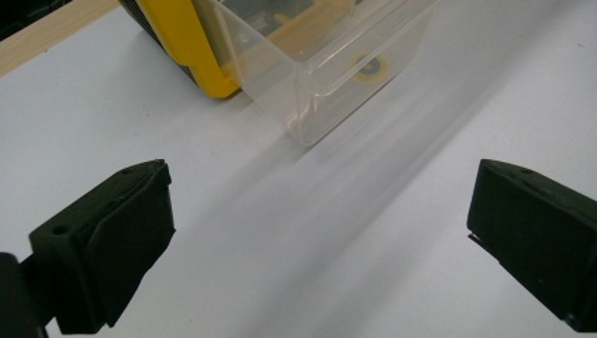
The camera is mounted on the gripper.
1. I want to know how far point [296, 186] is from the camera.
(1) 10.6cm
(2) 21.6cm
2
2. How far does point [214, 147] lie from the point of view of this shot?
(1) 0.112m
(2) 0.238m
2
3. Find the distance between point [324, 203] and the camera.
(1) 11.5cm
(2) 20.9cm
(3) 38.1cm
2
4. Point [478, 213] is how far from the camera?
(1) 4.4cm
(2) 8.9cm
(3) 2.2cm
2
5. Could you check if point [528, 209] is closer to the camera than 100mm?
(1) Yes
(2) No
1
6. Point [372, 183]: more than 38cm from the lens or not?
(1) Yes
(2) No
2
